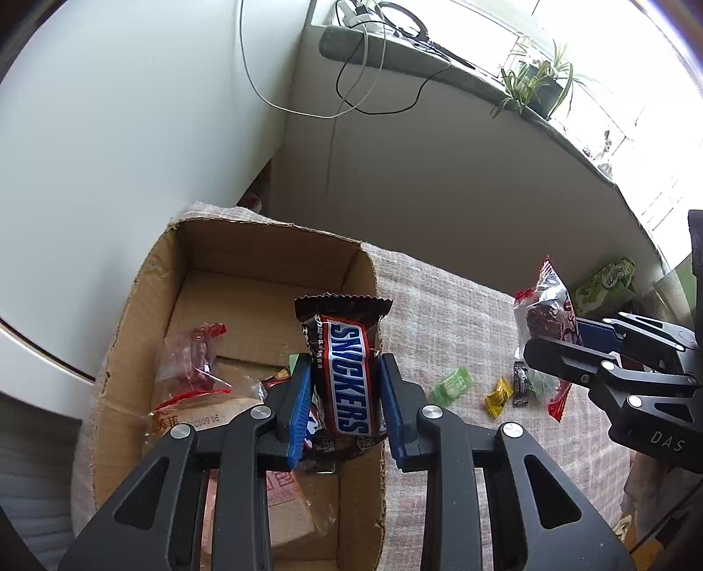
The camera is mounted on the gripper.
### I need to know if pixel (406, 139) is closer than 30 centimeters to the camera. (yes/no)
no

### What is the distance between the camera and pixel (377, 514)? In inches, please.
5 inches

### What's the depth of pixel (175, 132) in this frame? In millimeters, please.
200 millimeters

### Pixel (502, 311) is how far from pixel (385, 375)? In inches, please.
11 inches

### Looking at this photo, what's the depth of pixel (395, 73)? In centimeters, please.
40 centimeters

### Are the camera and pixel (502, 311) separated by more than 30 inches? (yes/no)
no

